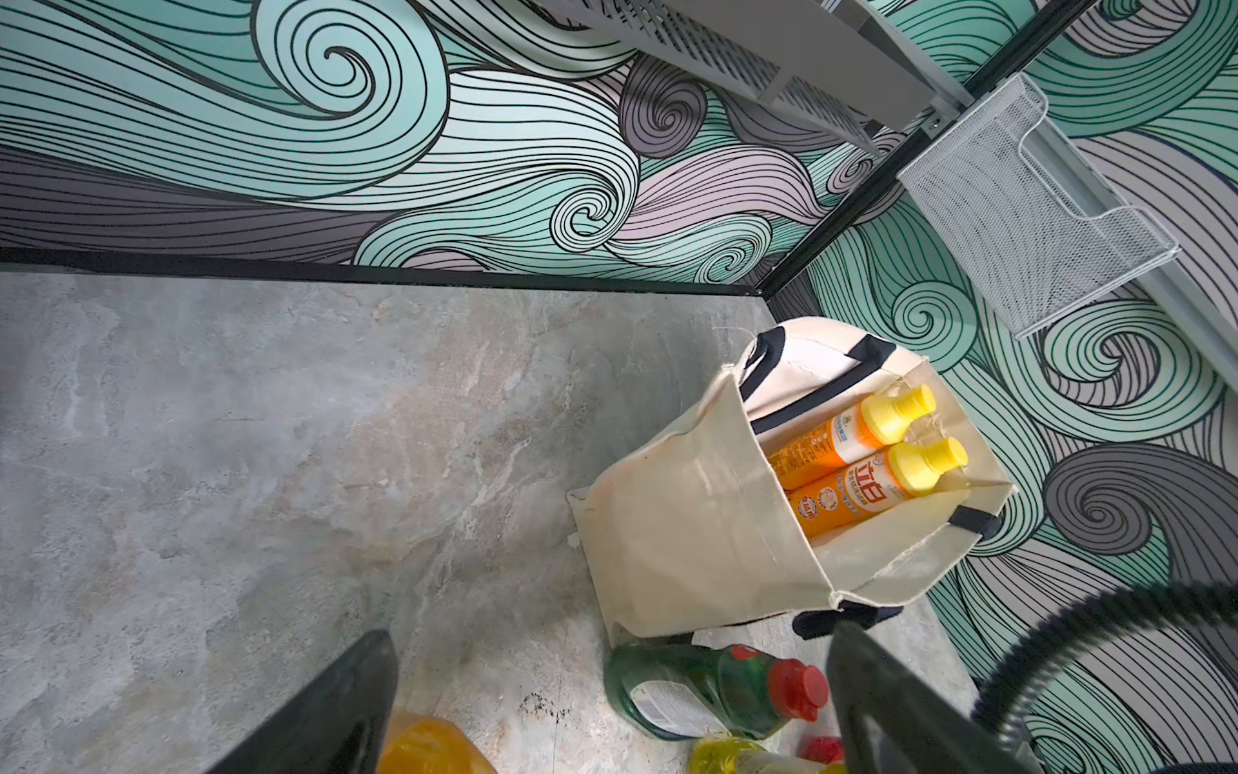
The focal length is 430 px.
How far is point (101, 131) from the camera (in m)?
0.316
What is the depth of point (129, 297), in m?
0.361
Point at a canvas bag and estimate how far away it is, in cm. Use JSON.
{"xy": [698, 552], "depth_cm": 31.4}
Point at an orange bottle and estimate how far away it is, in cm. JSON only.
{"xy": [874, 423], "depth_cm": 47.2}
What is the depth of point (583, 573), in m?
0.437
